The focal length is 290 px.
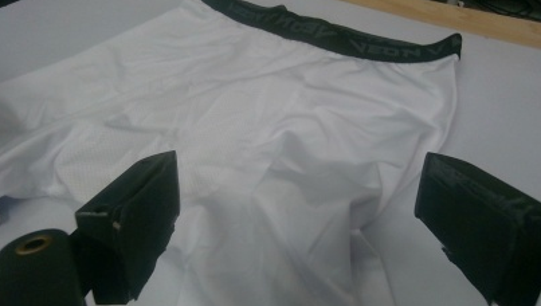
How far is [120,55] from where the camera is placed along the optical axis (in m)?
0.325

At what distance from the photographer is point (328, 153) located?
0.710 ft

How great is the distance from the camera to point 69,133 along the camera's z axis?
214 mm

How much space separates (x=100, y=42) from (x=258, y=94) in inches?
8.97

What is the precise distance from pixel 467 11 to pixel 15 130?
520mm

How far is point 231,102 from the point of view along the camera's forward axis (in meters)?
0.259

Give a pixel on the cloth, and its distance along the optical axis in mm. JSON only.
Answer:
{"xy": [286, 125], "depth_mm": 237}

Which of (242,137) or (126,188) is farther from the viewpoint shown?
(242,137)

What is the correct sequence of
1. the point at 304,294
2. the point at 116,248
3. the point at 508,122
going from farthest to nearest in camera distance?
1. the point at 508,122
2. the point at 304,294
3. the point at 116,248

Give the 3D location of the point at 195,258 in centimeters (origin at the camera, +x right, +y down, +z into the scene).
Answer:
(-4.5, 6.3, 17.4)

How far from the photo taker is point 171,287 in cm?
16.6

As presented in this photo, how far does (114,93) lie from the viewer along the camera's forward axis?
0.282 meters

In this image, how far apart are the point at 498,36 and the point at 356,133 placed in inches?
9.81

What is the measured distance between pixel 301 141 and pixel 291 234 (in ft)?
0.248

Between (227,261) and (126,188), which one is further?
(227,261)

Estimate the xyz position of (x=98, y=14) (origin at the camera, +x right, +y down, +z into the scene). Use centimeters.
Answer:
(-23.8, -19.2, 39.7)

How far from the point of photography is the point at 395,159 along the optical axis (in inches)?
8.22

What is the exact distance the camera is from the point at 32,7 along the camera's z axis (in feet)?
1.410
